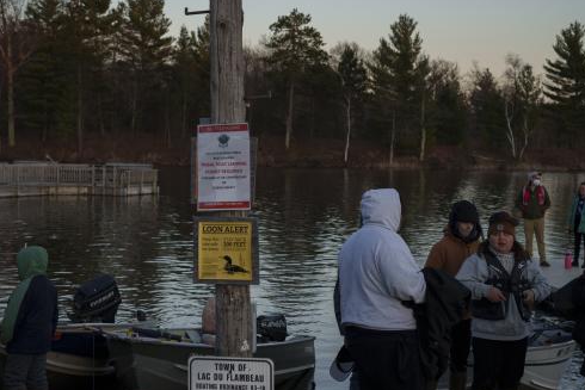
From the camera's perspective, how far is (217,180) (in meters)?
5.50

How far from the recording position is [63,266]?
25.0 m

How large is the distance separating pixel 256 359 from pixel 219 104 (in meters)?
1.64

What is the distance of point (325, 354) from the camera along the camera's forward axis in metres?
15.9

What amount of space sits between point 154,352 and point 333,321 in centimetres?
804

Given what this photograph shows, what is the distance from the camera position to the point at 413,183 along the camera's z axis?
6789 cm

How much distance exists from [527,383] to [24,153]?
70277mm

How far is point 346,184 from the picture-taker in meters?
63.7

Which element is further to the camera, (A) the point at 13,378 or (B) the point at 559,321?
(B) the point at 559,321

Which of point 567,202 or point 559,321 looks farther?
point 567,202

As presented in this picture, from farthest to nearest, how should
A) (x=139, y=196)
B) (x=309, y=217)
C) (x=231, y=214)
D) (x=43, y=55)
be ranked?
(x=43, y=55) → (x=139, y=196) → (x=309, y=217) → (x=231, y=214)

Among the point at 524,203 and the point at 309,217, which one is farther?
the point at 309,217

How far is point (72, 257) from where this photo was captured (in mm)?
26832

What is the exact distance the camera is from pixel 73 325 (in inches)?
456

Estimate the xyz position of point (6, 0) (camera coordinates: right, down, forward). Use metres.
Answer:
(-25.68, -17.45, 78.01)

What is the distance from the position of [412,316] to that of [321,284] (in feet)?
55.4

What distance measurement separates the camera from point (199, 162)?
5.46 meters

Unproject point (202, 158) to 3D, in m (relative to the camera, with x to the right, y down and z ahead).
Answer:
(-0.57, -0.23, 5.50)

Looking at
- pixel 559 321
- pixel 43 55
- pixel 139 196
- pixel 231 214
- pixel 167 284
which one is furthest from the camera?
pixel 43 55

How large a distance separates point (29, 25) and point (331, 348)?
69159 mm

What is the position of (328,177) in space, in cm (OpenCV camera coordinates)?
(298, -146, 7203)

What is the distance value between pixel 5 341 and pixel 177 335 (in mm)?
2906

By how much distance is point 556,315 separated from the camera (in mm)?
19452
